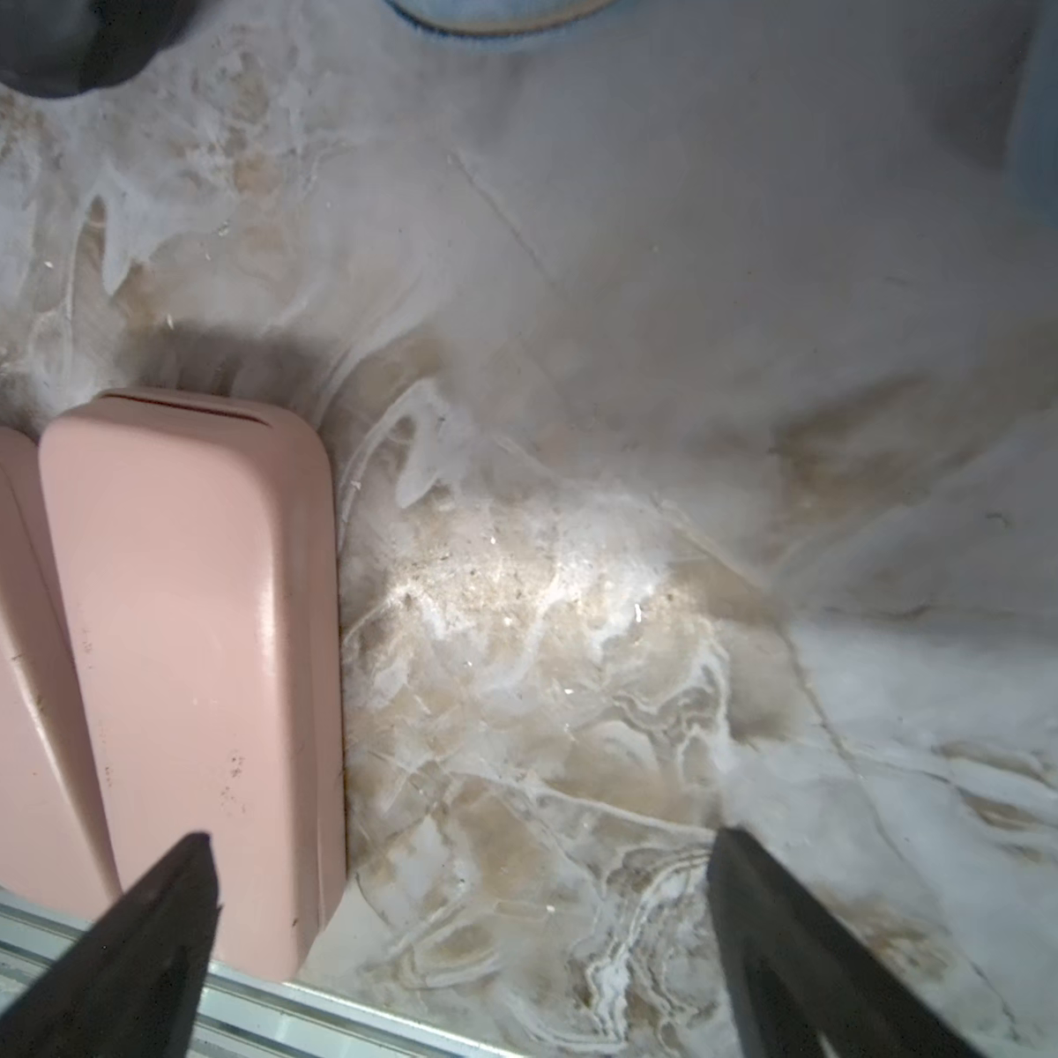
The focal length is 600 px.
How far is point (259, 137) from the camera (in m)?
0.129
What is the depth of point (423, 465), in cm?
14.2
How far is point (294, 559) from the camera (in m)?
0.134
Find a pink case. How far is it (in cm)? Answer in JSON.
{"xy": [189, 487], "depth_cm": 12.8}
